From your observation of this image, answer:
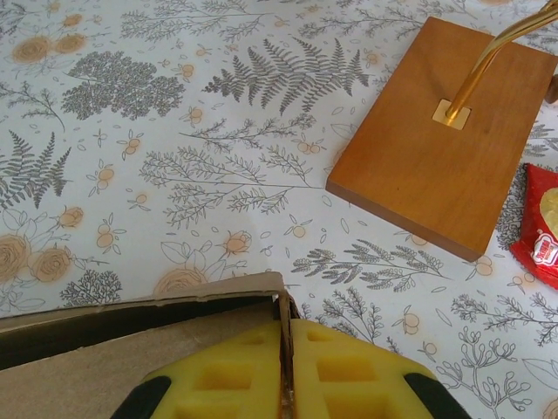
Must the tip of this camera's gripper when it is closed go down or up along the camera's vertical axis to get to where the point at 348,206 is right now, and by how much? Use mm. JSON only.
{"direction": "up", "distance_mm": 38}

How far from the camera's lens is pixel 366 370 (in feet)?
0.23

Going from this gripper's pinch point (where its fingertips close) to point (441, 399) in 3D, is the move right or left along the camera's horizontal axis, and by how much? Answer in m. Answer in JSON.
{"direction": "right", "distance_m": 0.026}

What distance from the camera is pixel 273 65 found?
33.4cm

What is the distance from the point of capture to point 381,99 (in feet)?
0.94

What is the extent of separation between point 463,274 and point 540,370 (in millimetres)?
70

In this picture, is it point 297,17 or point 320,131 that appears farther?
point 297,17

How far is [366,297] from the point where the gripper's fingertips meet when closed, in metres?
0.16

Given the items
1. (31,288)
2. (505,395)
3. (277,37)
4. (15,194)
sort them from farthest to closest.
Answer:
(277,37) → (15,194) → (31,288) → (505,395)

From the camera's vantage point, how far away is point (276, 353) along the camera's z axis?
7.3cm

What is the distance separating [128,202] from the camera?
0.28 metres

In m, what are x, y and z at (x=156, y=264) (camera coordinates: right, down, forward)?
(-0.094, 0.041, 0.254)

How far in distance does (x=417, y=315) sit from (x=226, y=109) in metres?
0.23

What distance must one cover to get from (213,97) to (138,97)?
0.07 m

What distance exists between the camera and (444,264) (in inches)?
9.57

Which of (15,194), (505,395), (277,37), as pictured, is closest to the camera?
(505,395)

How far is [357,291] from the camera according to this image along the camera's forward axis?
238 mm

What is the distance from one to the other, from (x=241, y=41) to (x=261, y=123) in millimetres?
110

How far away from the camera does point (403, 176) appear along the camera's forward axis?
10.03 inches

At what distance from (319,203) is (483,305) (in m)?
0.13

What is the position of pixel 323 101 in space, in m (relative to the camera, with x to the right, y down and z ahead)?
(0.039, -0.098, 0.312)

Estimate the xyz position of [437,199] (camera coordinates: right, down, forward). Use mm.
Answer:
(113, -7, 246)

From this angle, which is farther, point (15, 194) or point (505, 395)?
point (15, 194)

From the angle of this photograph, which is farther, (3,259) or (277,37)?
(277,37)

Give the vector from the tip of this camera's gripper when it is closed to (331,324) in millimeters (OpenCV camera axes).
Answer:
(33, 42, 137)

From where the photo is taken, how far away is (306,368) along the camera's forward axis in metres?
0.07

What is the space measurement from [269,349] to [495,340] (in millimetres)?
212
